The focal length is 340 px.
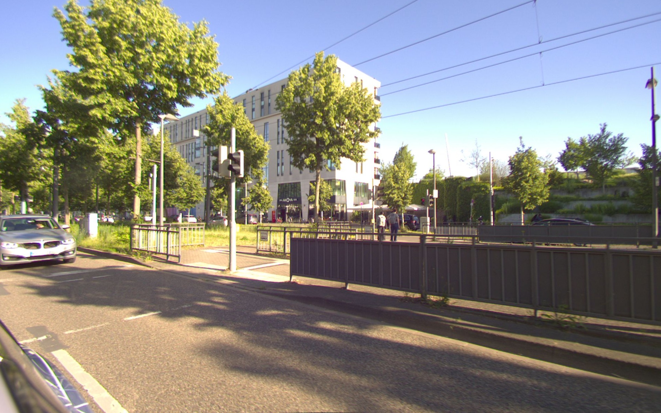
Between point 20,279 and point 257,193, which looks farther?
point 257,193

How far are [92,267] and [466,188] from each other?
45650mm

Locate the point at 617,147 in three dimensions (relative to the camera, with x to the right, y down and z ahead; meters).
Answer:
(28.95, -5.57, 34.01)

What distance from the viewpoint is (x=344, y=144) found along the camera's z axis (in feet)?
71.1

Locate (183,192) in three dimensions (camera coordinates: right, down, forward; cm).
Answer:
(-2377, -212, 5763)

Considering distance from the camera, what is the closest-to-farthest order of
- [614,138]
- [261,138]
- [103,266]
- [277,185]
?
[103,266]
[261,138]
[614,138]
[277,185]

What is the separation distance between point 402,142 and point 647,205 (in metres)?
38.0

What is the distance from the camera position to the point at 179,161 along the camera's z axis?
3605 cm

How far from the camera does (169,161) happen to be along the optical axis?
3441 cm

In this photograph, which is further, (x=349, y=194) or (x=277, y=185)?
(x=277, y=185)

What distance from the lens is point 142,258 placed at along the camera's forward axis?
10331 mm

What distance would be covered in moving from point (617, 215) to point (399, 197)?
21.5 m

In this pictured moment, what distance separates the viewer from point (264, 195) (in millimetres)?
44554

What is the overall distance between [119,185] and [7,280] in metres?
40.3

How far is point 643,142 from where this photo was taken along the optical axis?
30.6 m

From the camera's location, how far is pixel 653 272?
3.42 meters

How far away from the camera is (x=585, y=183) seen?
39.1 meters

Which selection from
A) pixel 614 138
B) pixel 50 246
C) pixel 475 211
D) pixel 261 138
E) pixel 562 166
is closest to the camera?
pixel 50 246

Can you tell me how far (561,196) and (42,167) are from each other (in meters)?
50.1

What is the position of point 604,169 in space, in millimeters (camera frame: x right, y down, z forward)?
(29139, -3614, 35914)

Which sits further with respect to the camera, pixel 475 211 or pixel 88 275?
pixel 475 211

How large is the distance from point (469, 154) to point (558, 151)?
12.1 meters

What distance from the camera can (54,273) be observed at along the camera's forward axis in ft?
28.4
